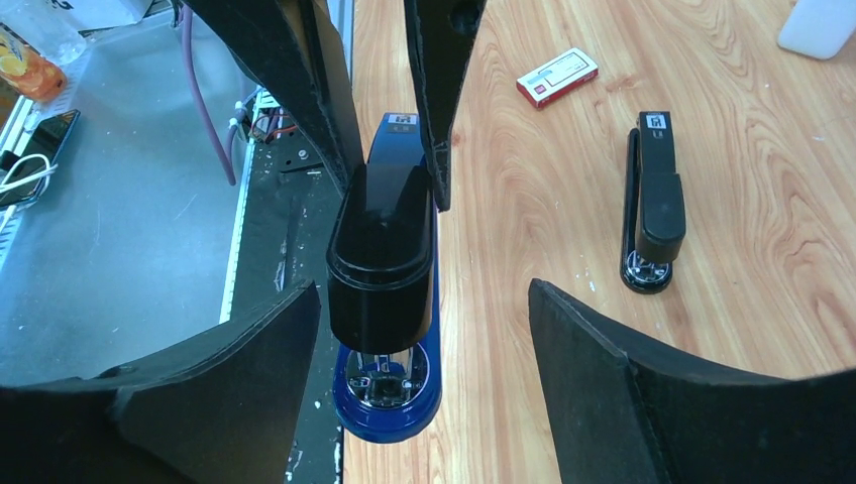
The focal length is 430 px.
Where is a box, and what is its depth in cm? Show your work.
Pixel: (568, 71)
Opposite edges: (525, 96), (590, 58)
Size in the image = sqrt((590 - 525)^2 + (96 - 58)^2) = 75 px
True size: about 7.5 cm
Distance from the camera = focal length * true size / size in the image = 430 * 7.5 / 75 = 43.0 cm
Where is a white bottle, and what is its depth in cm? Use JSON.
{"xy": [819, 29], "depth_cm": 35.7}
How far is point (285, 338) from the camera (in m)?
0.11
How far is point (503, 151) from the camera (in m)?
0.42
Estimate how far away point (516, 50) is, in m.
0.47
